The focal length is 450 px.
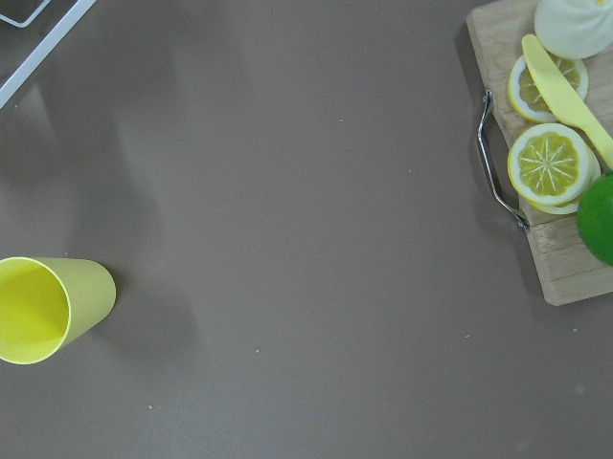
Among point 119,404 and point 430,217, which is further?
point 119,404

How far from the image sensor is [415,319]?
368 mm

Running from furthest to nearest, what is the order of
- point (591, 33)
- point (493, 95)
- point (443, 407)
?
point (443, 407) → point (493, 95) → point (591, 33)

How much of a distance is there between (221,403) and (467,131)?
30.8 centimetres

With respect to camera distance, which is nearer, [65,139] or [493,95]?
[493,95]

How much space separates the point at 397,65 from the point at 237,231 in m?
0.192

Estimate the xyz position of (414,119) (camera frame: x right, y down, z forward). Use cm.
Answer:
(8.8, -9.3, 36.4)

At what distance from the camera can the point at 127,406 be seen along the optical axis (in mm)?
393

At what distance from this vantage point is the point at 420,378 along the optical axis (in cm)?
36.9

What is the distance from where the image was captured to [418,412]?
37.0 centimetres

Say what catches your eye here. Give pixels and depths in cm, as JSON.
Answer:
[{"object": "yellow cup", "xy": [43, 307], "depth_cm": 37.3}]

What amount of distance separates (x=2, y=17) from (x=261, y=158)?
9.80 inches

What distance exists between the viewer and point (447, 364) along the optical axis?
0.367 meters

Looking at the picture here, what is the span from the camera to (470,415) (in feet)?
1.201

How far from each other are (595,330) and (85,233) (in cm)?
43.4

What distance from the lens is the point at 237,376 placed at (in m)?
0.383

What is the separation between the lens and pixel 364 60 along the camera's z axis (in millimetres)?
366

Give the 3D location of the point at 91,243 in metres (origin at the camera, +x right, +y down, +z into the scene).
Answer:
(-0.190, 0.010, 0.393)
